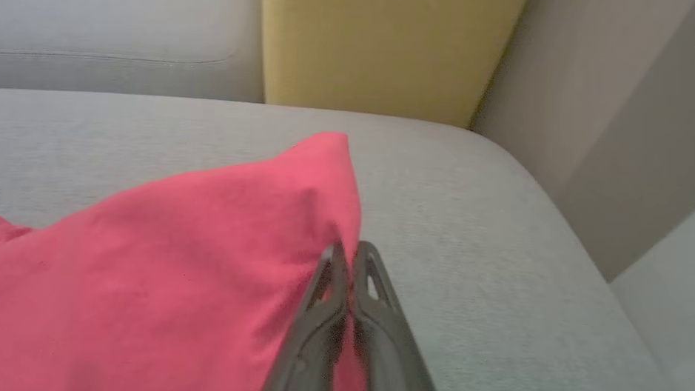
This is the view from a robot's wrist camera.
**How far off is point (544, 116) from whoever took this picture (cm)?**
Point (544, 116) sits about 43.6 cm away.

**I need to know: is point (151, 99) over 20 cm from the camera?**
Yes.

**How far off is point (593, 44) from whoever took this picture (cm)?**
It's about 37.4 cm away.

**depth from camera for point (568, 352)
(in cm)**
Depth: 23.0 cm.

